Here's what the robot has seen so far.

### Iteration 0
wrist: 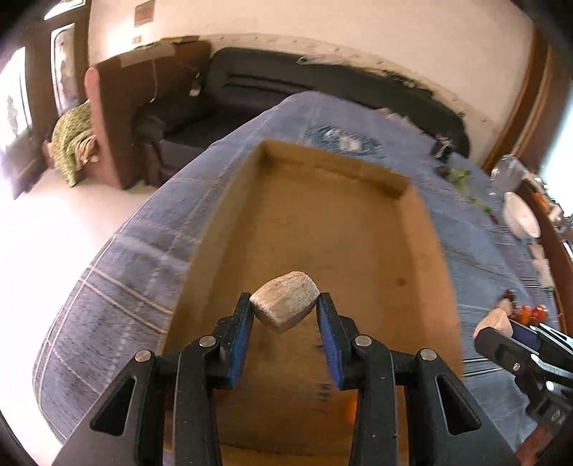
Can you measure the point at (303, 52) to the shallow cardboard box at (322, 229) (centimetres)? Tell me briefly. approx 152.9 cm

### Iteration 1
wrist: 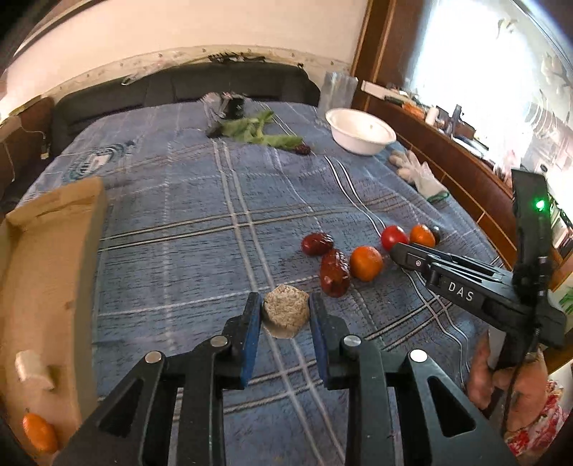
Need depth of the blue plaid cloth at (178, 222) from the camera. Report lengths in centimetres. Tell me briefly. 20.5 cm or so.

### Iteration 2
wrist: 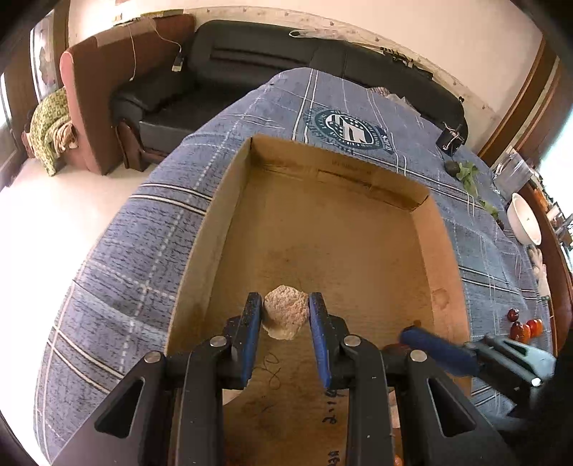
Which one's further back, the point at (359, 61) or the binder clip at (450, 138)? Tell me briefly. That would be the point at (359, 61).
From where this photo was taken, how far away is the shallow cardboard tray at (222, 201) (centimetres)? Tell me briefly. 14.6 cm or so.

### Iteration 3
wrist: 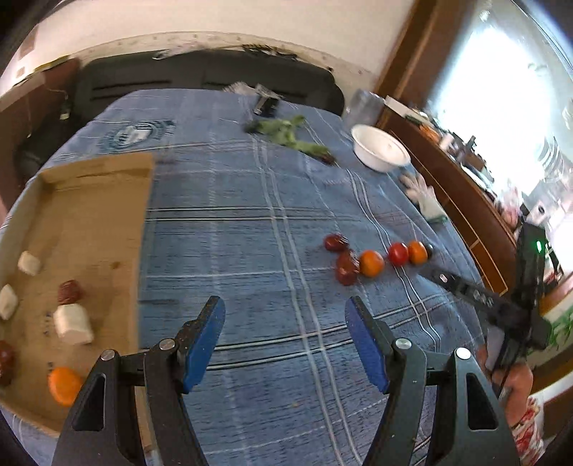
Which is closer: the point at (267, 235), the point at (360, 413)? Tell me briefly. The point at (360, 413), by the look of it.
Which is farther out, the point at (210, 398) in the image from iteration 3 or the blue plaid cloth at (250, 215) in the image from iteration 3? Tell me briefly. the blue plaid cloth at (250, 215) in the image from iteration 3
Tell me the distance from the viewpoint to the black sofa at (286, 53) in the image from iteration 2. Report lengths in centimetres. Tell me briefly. 89.7 cm or so.

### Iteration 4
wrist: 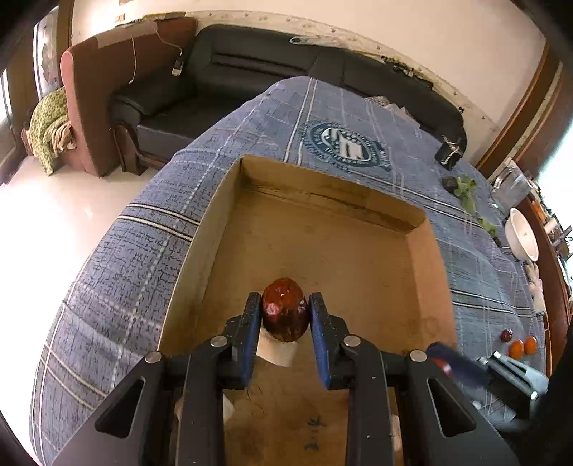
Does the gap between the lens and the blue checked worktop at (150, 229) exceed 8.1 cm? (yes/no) yes
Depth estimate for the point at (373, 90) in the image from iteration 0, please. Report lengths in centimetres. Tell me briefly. The point at (373, 90) in the image from iteration 0 sits about 100.1 cm away.

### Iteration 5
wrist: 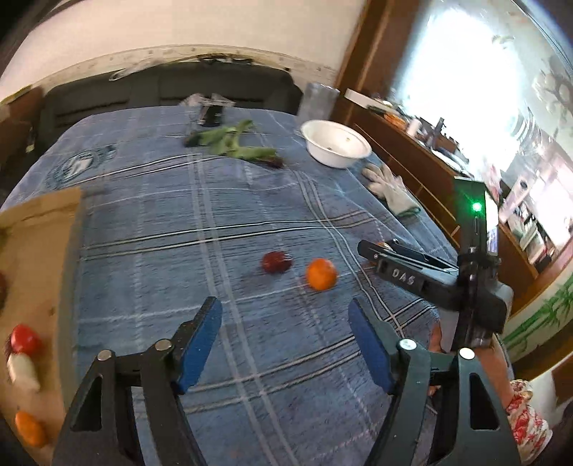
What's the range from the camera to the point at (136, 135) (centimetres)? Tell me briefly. About 35.0 cm.
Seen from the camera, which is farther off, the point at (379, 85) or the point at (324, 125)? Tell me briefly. That would be the point at (379, 85).
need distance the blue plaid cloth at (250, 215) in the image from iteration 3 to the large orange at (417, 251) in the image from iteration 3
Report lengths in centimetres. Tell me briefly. Estimated: 23.5 cm.
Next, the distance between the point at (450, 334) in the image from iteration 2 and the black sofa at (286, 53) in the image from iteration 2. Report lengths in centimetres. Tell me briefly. The distance is about 135.8 cm.
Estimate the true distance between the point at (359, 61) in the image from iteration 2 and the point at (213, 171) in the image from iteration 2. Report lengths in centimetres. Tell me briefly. 122.8 cm
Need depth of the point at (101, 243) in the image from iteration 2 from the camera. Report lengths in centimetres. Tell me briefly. I'd estimate 13.3 cm.
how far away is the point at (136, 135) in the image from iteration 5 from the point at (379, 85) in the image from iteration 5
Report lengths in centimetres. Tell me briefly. Roughly 121.2 cm.
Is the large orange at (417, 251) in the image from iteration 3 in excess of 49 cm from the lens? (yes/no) no
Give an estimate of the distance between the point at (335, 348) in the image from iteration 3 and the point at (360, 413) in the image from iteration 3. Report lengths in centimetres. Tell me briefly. About 7.0 cm.
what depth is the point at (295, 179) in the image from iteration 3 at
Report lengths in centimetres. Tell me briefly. Roughly 32.8 cm.
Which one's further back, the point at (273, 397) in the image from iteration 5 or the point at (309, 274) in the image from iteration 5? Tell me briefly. The point at (309, 274) in the image from iteration 5 lies farther out.
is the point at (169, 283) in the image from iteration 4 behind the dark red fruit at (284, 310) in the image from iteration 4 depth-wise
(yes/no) yes
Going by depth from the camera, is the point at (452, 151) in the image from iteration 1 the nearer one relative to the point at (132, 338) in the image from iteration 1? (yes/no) no
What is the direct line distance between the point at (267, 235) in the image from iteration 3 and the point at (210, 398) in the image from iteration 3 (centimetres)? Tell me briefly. Straight line: 17.6 cm.
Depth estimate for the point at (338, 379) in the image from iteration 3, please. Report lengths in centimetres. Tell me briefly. 16.3 cm or so.
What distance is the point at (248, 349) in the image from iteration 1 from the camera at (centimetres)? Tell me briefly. 7.8 cm from the camera.
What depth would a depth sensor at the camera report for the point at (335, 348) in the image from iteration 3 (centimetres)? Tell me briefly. Close to 18.2 cm.
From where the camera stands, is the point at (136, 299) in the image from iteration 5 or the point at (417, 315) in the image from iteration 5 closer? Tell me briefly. It looks like the point at (136, 299) in the image from iteration 5 is nearer.
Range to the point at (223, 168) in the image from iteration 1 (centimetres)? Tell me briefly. The depth is 27.5 cm.
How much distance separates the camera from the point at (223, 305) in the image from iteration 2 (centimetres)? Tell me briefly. Somewhere near 13.5 cm.
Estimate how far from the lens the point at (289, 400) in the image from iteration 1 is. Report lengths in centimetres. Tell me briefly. The point at (289, 400) in the image from iteration 1 sits about 11.6 cm away.
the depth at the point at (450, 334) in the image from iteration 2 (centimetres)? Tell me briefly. Around 14.0 cm.
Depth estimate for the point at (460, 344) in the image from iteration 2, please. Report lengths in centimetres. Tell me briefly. Roughly 12.5 cm from the viewpoint.
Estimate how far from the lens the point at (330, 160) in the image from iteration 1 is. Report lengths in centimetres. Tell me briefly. Roughly 30.4 cm.
